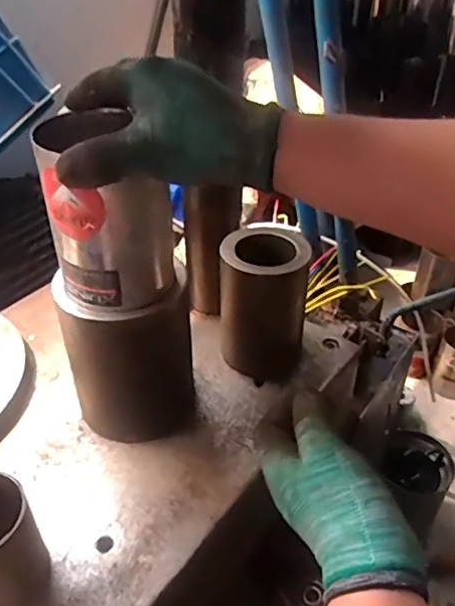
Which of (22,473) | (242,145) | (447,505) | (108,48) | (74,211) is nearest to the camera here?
(242,145)

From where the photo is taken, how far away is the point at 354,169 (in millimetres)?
363

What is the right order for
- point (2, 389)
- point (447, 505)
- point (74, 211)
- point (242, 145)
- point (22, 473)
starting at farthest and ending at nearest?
point (447, 505) > point (2, 389) > point (22, 473) > point (74, 211) > point (242, 145)

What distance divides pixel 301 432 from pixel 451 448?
2.707ft

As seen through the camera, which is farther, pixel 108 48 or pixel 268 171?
pixel 108 48

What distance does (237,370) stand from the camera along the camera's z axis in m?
0.602

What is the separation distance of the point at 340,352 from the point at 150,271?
0.260 m

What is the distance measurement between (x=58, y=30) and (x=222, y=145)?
2.777 feet

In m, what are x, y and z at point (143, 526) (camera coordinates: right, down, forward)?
(-0.069, 0.186, 0.458)

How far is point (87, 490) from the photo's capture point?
490 millimetres

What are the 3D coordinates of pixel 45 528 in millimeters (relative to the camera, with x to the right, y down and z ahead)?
(-149, 188, 461)

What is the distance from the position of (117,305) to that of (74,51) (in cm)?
80.6

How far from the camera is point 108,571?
1.401 ft

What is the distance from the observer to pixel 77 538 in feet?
1.485

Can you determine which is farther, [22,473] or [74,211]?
[22,473]

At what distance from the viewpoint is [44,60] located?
108.0cm

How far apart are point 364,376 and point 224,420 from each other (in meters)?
0.359

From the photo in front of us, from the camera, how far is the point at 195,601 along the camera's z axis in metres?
0.753

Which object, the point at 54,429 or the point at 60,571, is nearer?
the point at 60,571

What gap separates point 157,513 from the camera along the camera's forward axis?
1.535 ft

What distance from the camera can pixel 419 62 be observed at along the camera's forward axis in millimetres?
1519

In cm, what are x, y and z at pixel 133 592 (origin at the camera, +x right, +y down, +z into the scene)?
(-7.1, 21.9, 41.6)

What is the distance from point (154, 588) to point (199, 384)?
0.214m
